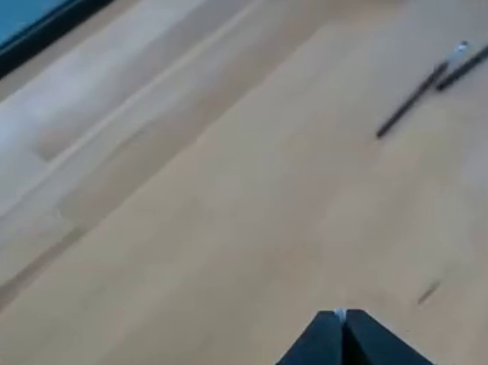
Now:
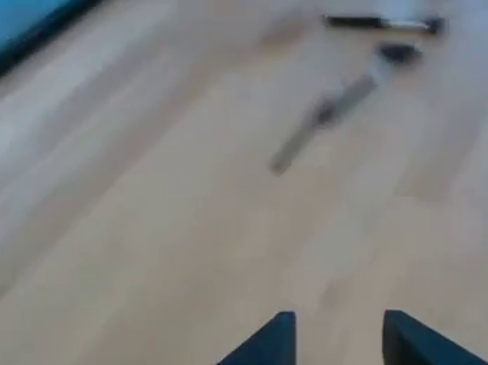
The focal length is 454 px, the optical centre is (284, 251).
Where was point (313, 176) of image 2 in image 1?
[420, 145]
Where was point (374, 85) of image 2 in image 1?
out of view
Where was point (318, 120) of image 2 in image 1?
[433, 84]
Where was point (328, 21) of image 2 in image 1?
out of view
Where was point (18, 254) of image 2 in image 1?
[97, 198]
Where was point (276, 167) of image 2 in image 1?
[378, 135]
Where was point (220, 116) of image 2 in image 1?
[320, 69]
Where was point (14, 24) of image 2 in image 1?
out of view
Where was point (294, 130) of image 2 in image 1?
[403, 91]
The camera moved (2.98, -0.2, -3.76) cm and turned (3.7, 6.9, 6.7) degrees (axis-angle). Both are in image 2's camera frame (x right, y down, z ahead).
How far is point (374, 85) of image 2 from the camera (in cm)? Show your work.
Same point in image 1: out of view, so can't triangulate
Depth ≈ 48.2 cm
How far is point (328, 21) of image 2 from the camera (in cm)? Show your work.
Same point in image 1: out of view, so can't triangulate
Depth ≈ 55.1 cm
